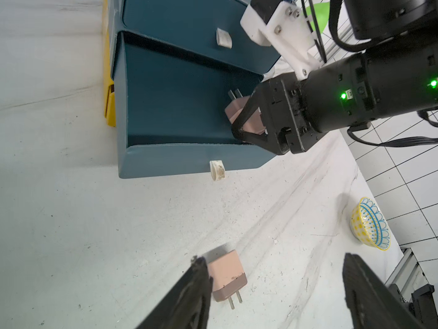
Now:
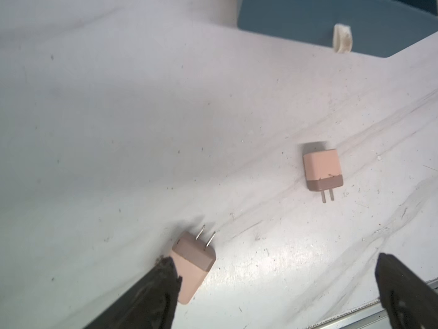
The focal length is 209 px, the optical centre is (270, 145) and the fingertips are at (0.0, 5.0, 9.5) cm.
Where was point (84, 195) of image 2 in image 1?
out of view
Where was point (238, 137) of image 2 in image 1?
[131, 273]
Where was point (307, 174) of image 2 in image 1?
[212, 285]
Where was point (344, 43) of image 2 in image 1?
[219, 173]
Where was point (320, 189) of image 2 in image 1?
[226, 296]
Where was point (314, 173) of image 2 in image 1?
[217, 282]
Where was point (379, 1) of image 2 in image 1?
[235, 146]
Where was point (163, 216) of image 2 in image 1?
out of view
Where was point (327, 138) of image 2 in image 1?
[227, 239]
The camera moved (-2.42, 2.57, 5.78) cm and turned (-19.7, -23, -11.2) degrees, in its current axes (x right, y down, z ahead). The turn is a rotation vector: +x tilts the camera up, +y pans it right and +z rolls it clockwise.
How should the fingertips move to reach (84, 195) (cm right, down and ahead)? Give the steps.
Same point in image 1: out of view, so can't triangulate
Depth ≈ 19.3 cm
Right of the camera ≈ -17.3 cm
Down from the camera ≈ 4.3 cm
From the fingertips = (right, down, depth) − fingertips = (-17.3, 4.3, 19.3) − (0.0, 5.0, 9.5) = (-17.3, -0.7, 9.8) cm
Is that point where the fingertips would close? no
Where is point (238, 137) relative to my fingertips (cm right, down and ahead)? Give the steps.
Same point in image 1: (131, 273)
Lens distortion: small, but non-square pixels can throw off triangulation
Depth ≈ 24.9 cm
Right of the camera ≈ -3.8 cm
Down from the camera ≈ -0.8 cm
From the fingertips = (right, down, depth) − fingertips = (-3.8, -0.8, 24.9) − (0.0, 5.0, 9.5) = (-3.8, -5.8, 15.4) cm
Is that point where the fingertips would close? no
